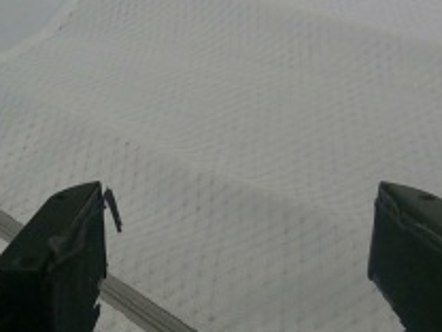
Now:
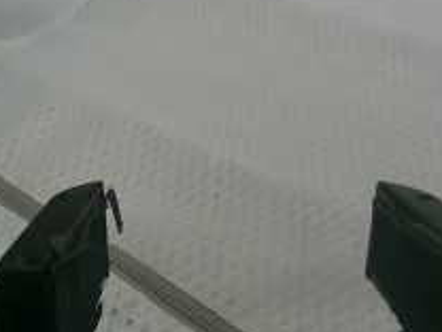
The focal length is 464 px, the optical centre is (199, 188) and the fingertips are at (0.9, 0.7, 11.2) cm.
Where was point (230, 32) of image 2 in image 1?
[213, 39]
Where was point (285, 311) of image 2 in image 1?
[267, 327]
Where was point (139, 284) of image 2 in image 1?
[118, 303]
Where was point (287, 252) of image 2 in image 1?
[268, 265]
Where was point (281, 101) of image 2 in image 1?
[264, 107]
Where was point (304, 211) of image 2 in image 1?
[285, 222]
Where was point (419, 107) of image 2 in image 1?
[405, 107]
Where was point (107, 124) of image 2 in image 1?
[87, 139]
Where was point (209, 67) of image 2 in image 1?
[191, 75]
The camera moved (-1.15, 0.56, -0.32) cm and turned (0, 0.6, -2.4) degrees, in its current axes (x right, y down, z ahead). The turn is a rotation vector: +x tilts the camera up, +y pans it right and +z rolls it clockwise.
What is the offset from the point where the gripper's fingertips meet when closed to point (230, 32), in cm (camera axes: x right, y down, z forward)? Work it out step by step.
Match in image 1: (213, 39)
Lens distortion: small
With the camera's turn undone = (213, 39) rotated by (0, -0.6, 2.4) degrees = (214, 40)
Disparity in x = 214 - 230 = -16 px
Pixels from centre = 214 - 199 = 15 px
Depth = (focal length * move right - pixels from centre * move ahead) / disparity = (464 * (-1.15) - 15 * (-0.32)) / (-16) = (-533.6 - (-4.8)) / (-16) = -528.8 / (-16) = 33.0 cm
Right of the camera = (x - centre x) * depth / focal length = (230 - 199) * 33.0 / 464 = 2.2 cm
Down from the camera = (y - centre y) * depth / focal length = (32 - 188) * 33.0 / 464 = -11.1 cm
From the fingertips = (right, down, depth) - fingertips = (2.2, -11.1, 33.0) - (0.9, 0.7, 11.2) = (1.3, -11.8, 21.8) cm
Would the fingertips close on that exact spot? no
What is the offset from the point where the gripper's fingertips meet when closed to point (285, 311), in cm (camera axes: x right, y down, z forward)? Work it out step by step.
Match in image 1: (267, 327)
Lens distortion: small
With the camera's turn undone = (267, 327) rotated by (0, -0.6, 2.4) degrees = (256, 329)
Disparity in x = 256 - 285 = -29 px
Pixels from centre = 256 - 199 = 57 px
Depth = (focal length * move right - pixels from centre * move ahead) / disparity = (464 * (-1.15) - 57 * (-0.32)) / (-29) = (-533.6 - (-18.24)) / (-29) = -515.36 / (-29) = 17.8 cm
Right of the camera = (x - centre x) * depth / focal length = (285 - 199) * 17.8 / 464 = 3.3 cm
Down from the camera = (y - centre y) * depth / focal length = (311 - 188) * 17.8 / 464 = 4.7 cm
From the fingertips = (right, down, depth) - fingertips = (3.3, 4.7, 17.8) - (0.9, 0.7, 11.2) = (2.4, 4.0, 6.6) cm
Would the fingertips close on that exact spot? no
